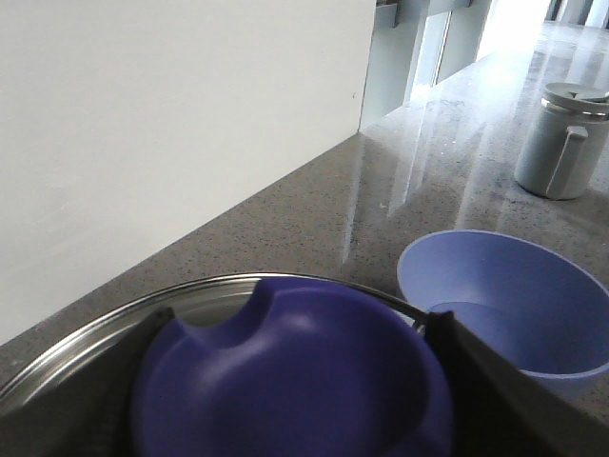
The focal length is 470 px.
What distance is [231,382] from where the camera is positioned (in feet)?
0.296

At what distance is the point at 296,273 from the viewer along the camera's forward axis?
41.0 centimetres

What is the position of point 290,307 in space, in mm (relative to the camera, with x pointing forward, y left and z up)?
(102, 3, -21)

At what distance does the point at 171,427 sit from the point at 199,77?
13.82 inches

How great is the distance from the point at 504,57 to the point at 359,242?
101.0 centimetres

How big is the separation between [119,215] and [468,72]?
0.934 meters

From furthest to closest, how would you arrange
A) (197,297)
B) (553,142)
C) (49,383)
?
(553,142) > (197,297) > (49,383)

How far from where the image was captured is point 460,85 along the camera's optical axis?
0.988 metres

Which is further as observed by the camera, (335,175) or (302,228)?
(335,175)

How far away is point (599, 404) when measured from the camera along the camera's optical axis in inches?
12.95

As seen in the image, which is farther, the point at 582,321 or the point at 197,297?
the point at 582,321

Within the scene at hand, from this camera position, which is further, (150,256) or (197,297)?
(150,256)

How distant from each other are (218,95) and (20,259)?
0.203 metres

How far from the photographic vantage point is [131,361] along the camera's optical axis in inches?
3.26

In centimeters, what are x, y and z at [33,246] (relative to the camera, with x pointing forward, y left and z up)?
(32.1, 18.4, -2.5)

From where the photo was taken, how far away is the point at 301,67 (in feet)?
1.689

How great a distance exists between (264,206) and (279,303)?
41.3 centimetres

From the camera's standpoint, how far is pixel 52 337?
335 mm

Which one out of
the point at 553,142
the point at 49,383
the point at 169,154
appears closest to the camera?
the point at 49,383

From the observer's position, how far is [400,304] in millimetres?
223

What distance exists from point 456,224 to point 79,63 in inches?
15.50

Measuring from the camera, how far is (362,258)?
44.9cm

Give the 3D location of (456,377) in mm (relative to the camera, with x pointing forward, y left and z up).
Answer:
(89, -29, -32)
